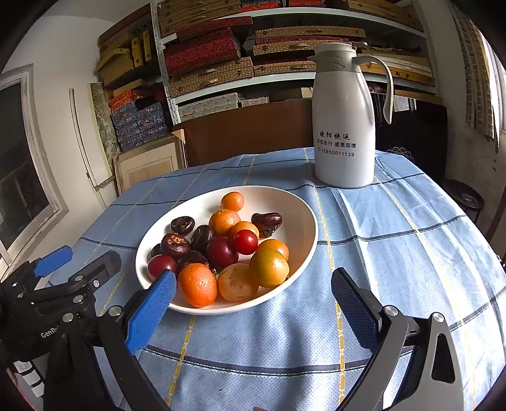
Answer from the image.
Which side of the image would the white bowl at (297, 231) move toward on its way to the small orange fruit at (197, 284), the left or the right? Left.
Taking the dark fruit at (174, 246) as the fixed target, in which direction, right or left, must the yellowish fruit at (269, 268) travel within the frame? Left.
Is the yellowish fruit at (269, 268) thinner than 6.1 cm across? Yes.
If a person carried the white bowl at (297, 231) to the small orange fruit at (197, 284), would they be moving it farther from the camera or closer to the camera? Closer.
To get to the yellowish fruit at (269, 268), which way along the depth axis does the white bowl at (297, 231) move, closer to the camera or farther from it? Closer.
